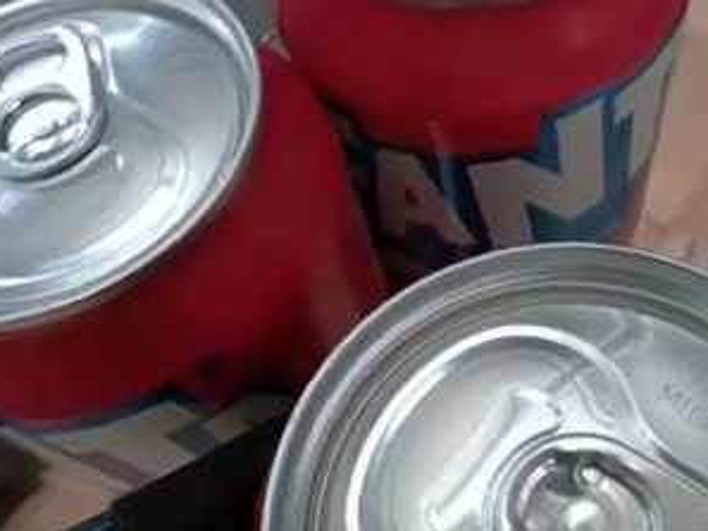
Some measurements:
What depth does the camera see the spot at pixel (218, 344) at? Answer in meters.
~0.095 m
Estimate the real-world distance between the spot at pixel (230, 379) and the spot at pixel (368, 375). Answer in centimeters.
~3.3 cm
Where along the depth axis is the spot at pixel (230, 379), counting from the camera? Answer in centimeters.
~10.0 cm
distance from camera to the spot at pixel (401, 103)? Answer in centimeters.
~10.8 cm
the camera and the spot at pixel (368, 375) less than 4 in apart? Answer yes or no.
yes
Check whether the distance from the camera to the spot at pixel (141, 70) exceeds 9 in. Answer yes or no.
no
